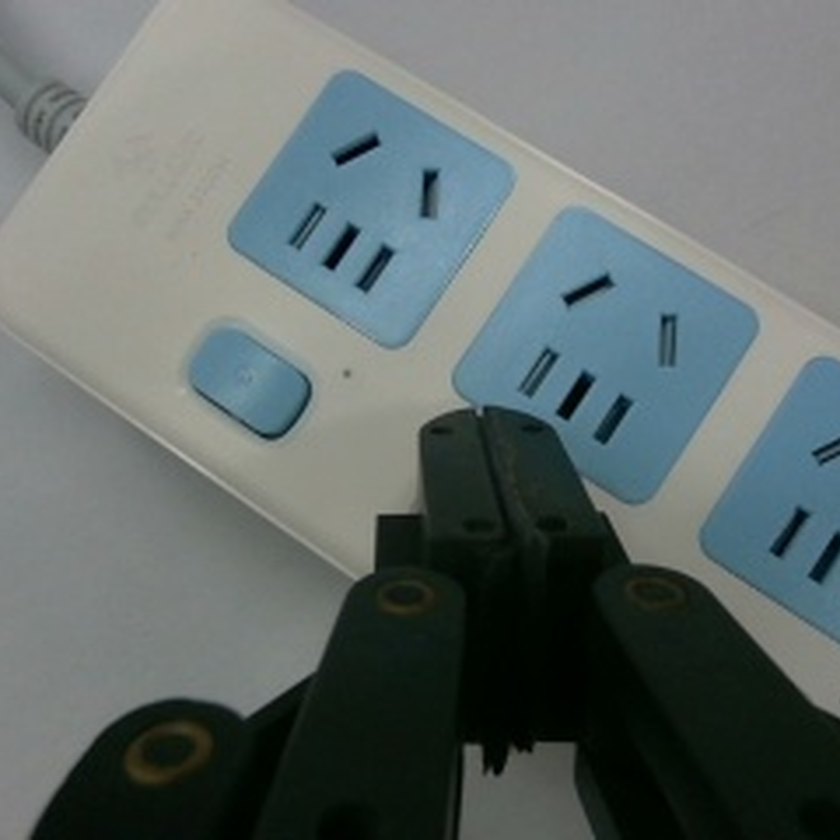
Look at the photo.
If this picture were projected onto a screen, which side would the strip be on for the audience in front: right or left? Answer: right
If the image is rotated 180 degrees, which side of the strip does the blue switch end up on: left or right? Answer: right
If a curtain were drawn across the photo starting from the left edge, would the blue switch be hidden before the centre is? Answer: yes
